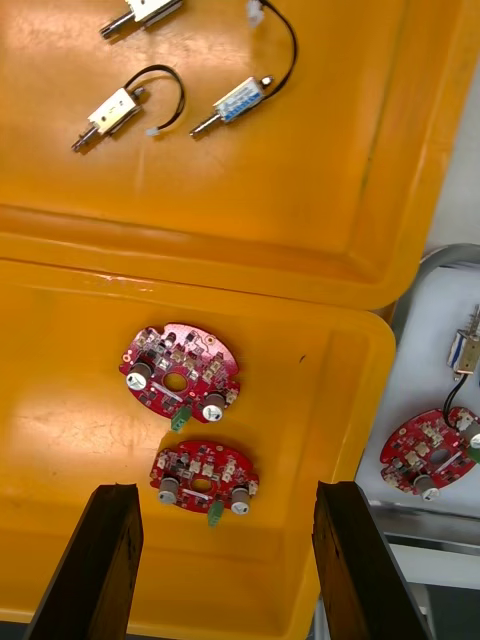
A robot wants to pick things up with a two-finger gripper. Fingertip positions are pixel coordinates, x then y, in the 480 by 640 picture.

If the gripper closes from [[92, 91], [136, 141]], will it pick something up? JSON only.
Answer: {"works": true}

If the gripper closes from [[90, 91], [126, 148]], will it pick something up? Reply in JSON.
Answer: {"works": true}

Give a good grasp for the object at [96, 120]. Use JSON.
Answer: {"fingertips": [[88, 98], [132, 143]]}

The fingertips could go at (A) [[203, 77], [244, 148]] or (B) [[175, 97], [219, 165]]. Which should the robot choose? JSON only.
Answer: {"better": "A", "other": "blocked"}

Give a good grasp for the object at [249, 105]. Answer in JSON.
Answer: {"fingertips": [[209, 86], [239, 139]]}

